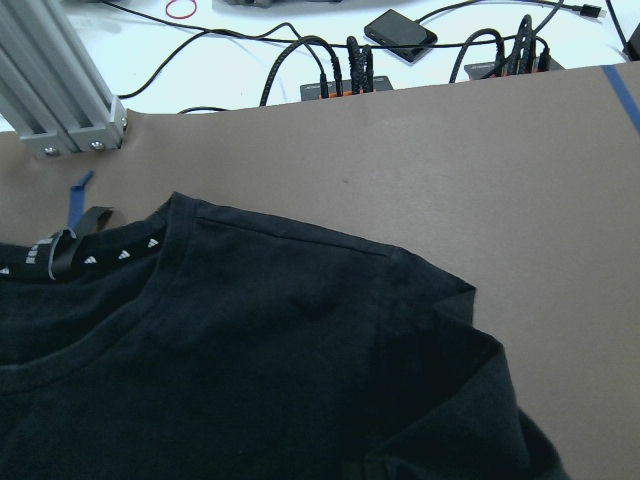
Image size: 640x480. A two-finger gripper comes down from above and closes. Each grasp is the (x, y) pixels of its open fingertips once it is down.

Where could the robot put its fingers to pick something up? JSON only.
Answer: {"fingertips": [[414, 37], [423, 72]]}

